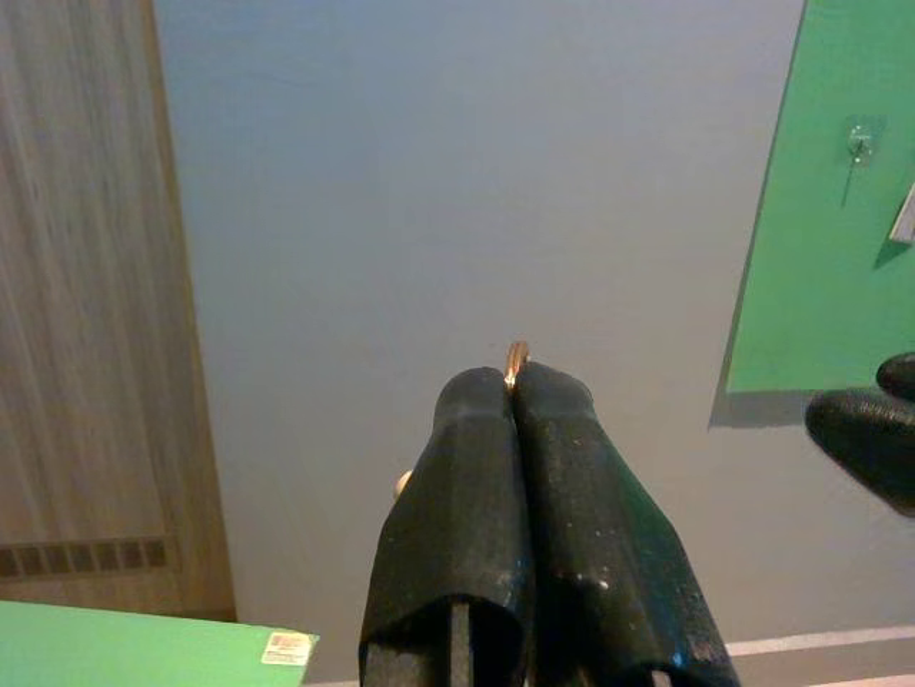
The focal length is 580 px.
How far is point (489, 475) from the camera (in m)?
0.064
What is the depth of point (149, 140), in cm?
59.1
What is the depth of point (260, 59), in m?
0.468
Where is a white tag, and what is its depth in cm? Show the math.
Location: (288, 647)
Endpoints: (267, 647), (311, 650)
Size in the image = sqrt((311 - 267)**2 + (650 - 647)**2) = 44 px
Physical size ~ 2.5 cm
Depth = focal length * physical size / size in the image = 580 * 2.5 / 44 = 33.0 cm
